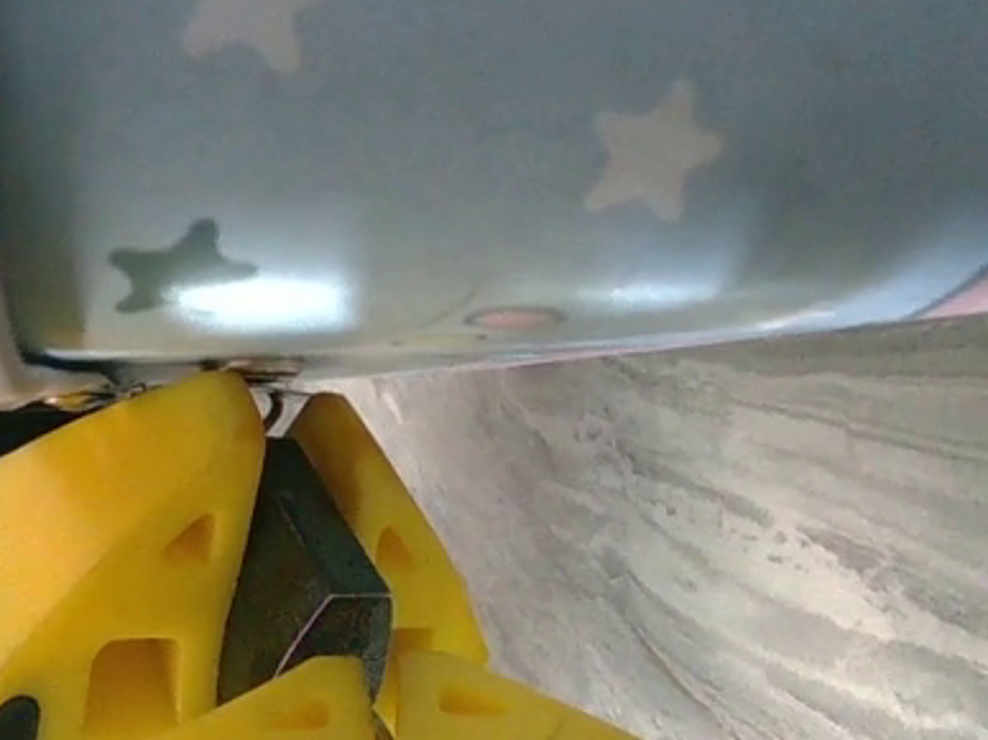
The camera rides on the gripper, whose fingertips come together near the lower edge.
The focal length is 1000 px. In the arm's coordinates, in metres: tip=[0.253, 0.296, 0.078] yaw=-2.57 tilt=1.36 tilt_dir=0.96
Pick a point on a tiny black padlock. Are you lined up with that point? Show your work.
Tiny black padlock: pixel (310, 603)
Where the gripper would land if lowered straight down: (945, 566)
Gap right in the image ≈ -0.010 m
Gap up in the image ≈ 0.005 m (measured in the arm's xy plane; from this camera angle, the point appears below the landing spot)
Image right, in the arm's axes = (cos(yaw), sin(yaw)) = (cos(-2.57), sin(-2.57)) = (-0.841, -0.541)
Image up, in the arm's axes = (-sin(yaw), cos(yaw)) = (0.541, -0.841)
Move = gap right × image right + gap up × image up = -0.010 × (-0.841, -0.541) + 0.005 × (0.541, -0.841) = (0.011, 0.001) m
Goal = tip + move = (0.253, 0.296) + (0.011, 0.001) = (0.264, 0.297) m
Distance to move = √(0.011² + 0.001²) = 0.011 m
Lined up (within 0.02 m)? 0.011 < 0.02, so yes
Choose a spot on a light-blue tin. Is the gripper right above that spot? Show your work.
Light-blue tin: pixel (573, 26)
Where the gripper would land if lowered straight down: (945, 566)
Gap right in the image ≈ -0.011 m
Gap up in the image ≈ 0.062 m
Image right, in the arm's axes = (cos(yaw), sin(yaw)) = (cos(-2.57), sin(-2.57)) = (-0.841, -0.541)
Image up, in the arm's axes = (-sin(yaw), cos(yaw)) = (0.541, -0.841)
Move = gap right × image right + gap up × image up = -0.011 × (-0.841, -0.541) + 0.062 × (0.541, -0.841) = (0.043, -0.046) m
Goal = tip + move = (0.253, 0.296) + (0.043, -0.046) = (0.296, 0.250) m
Distance to move = √(0.043² + (-0.046)²) = 0.063 m
Lined up (within 0.02 m)? 0.063 ≥ 0.02, so no
